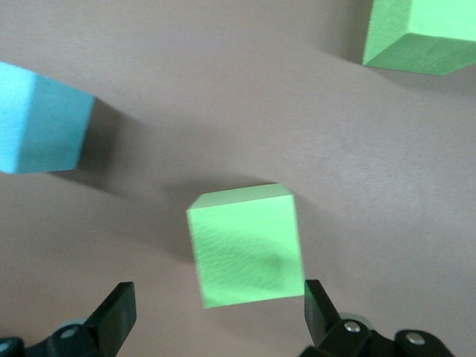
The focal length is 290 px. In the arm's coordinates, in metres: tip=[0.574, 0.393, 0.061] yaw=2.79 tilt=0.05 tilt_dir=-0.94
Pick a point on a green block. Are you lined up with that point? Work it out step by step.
Green block: pixel (245, 245)
Where the gripper would land: (221, 283)
Offset right in the image ≈ 0.014 m
Offset up in the image ≈ 0.022 m
Image right, in the arm's axes = (cos(yaw), sin(yaw)) = (cos(2.79), sin(2.79)) = (-0.939, 0.344)
Image up, in the arm's axes = (-sin(yaw), cos(yaw)) = (-0.344, -0.939)
Move = offset right × image right + offset up × image up = 0.014 × (-0.939, 0.344) + 0.022 × (-0.344, -0.939) = (-0.021, -0.016) m
New position = tip + move = (0.574, 0.393) + (-0.021, -0.016) = (0.553, 0.377) m
Length of the move = √((-0.021)² + (-0.016)²) = 0.026 m
Lined up (within 0.02 m)? 0.026 ≥ 0.02, so no
